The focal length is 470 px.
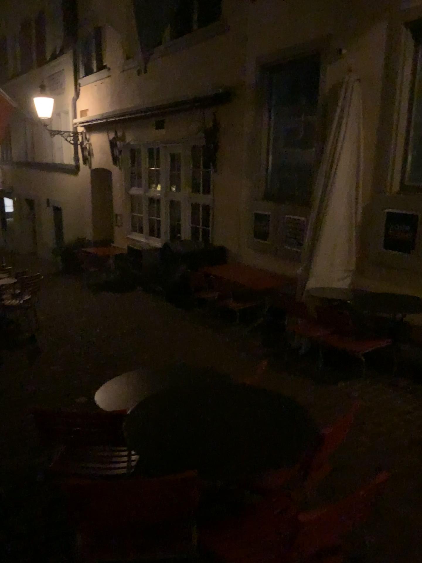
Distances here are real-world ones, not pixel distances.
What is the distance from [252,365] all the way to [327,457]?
8.93 feet

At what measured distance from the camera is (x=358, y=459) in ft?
9.92

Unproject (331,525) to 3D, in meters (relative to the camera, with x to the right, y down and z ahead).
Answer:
(0.38, 0.77, 1.45)

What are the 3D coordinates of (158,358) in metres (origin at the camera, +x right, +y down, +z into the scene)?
(-0.55, 0.88, 4.99)

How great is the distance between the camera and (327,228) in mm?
4941

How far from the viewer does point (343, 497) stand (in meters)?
2.59

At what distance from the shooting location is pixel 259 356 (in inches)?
193

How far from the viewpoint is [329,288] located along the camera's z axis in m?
5.00

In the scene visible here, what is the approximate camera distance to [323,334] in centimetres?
421

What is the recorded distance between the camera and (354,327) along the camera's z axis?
15.2 feet

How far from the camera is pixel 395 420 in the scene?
3.47 m

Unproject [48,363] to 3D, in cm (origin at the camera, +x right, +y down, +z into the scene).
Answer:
(-169, 91, 490)

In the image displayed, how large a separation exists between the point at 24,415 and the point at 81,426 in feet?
5.87

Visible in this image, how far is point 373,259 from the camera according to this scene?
489 cm
